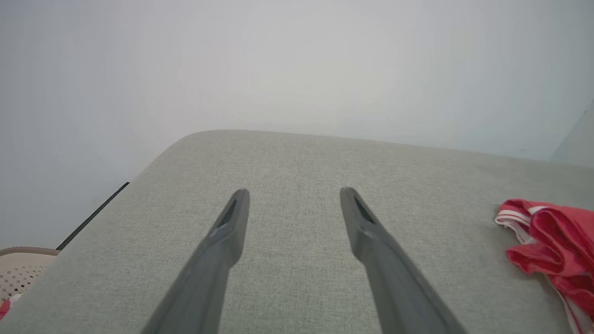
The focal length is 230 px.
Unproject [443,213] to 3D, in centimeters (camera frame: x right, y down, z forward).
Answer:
(18.6, 6.8, 27.9)

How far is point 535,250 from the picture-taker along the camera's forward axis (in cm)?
21.2

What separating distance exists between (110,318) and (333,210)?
23.4 centimetres

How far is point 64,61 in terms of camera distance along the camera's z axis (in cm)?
55.8

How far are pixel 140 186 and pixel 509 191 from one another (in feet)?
1.788

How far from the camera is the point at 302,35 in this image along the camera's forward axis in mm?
526

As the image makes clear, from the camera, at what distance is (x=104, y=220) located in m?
0.273

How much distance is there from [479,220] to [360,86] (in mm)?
407

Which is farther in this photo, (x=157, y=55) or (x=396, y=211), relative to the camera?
(x=157, y=55)

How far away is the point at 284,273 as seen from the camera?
0.212 meters

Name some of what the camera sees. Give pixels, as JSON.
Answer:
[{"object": "beige perforated basket", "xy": [21, 269]}, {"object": "garment", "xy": [552, 241]}]

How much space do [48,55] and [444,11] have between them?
954 millimetres

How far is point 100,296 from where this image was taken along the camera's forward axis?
0.194m

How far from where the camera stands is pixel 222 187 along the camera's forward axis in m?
0.320

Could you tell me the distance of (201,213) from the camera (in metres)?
0.278

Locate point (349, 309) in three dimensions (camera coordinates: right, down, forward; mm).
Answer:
(47, 128, 190)

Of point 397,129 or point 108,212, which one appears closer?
point 108,212

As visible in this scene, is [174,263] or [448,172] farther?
[448,172]
